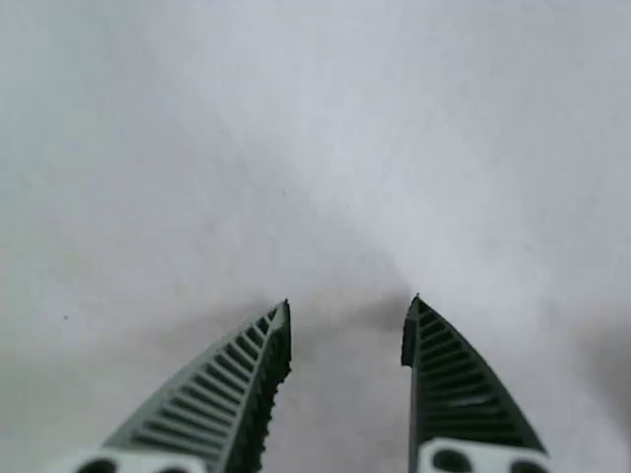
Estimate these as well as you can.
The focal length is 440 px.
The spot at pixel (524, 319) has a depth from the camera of 13.6 cm.
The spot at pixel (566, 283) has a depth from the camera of 13.7 cm.
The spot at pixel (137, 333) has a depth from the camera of 13.0 cm.
